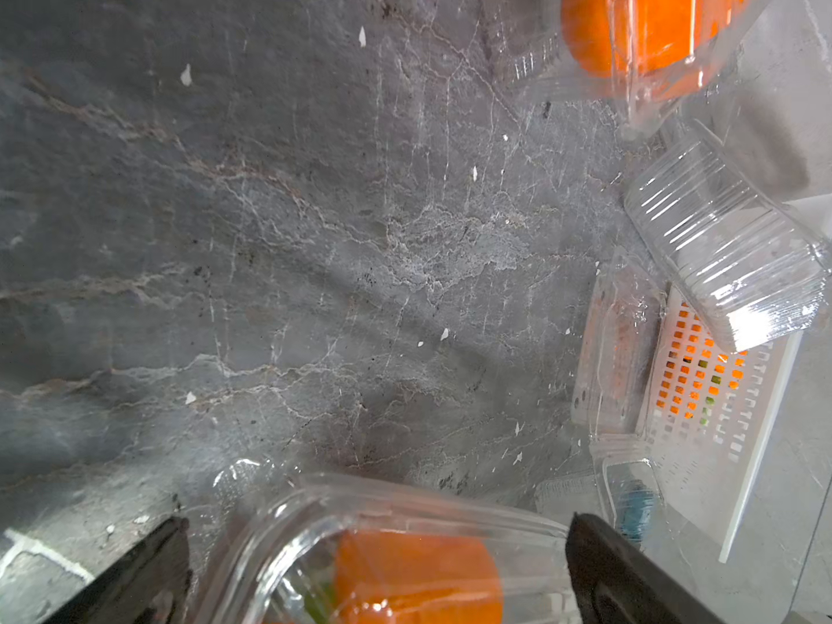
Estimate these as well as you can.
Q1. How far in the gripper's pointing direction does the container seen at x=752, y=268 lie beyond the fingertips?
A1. Still 0.154 m.

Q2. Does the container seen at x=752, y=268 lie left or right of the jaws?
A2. Right, no doubt.

